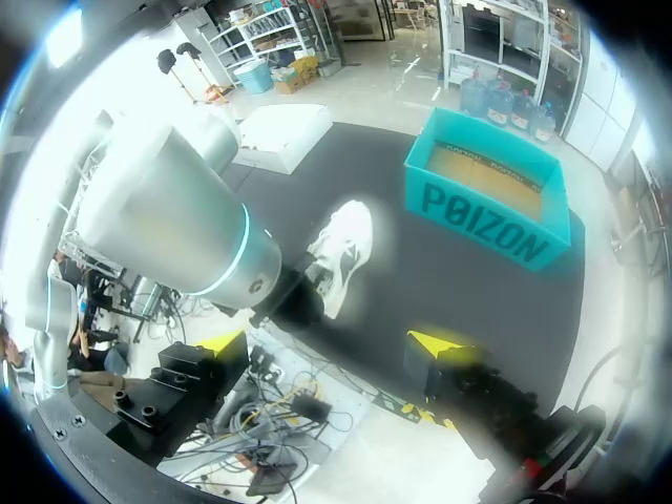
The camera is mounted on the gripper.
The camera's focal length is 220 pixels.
the surface at (337, 434) distance to camera	86.5 cm.
the surface at (393, 421) depth value	89.1 cm.
farther from lens, the surface at (450, 236) or the surface at (336, 170)	The surface at (336, 170).
3D dist the surface at (393, 421) to the surface at (375, 406)	13.9 cm.
the surface at (375, 406) depth value	94.5 cm.
depth to the surface at (433, 138)	54.4 cm.
the surface at (450, 303) depth estimate	42.0 cm.
d(the surface at (450, 303), the surface at (337, 434))	95.5 cm.
